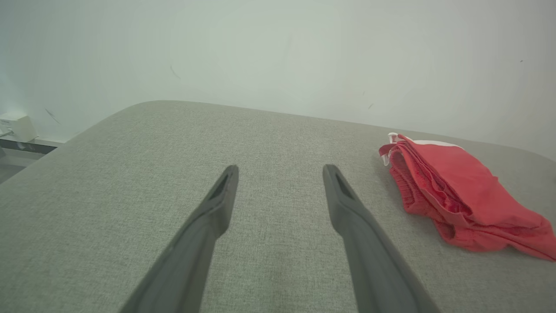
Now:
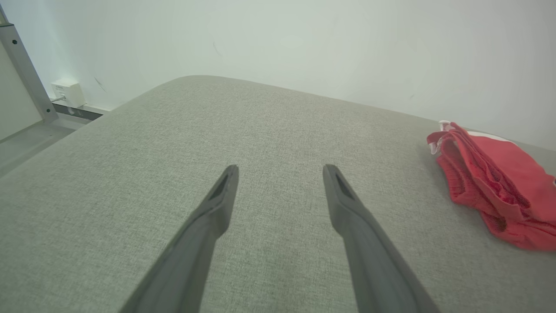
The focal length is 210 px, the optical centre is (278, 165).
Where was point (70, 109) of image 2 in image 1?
[20, 144]
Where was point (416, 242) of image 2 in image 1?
hidden
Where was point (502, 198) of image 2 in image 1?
[447, 206]
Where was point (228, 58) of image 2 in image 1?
[187, 80]
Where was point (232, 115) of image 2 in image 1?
[186, 143]
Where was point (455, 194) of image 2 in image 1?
[407, 205]
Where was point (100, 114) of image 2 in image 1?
[54, 147]
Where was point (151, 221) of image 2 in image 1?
[92, 275]
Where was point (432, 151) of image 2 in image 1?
[385, 163]
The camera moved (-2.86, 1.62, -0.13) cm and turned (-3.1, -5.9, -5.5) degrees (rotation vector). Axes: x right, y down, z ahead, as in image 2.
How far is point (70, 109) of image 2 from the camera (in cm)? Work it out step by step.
Same point in image 1: (20, 144)
Lens distortion: too large to triangulate
Depth: about 78.3 cm
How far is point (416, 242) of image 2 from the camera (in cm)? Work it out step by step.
Same point in image 1: hidden, so can't triangulate
Depth: about 19.1 cm
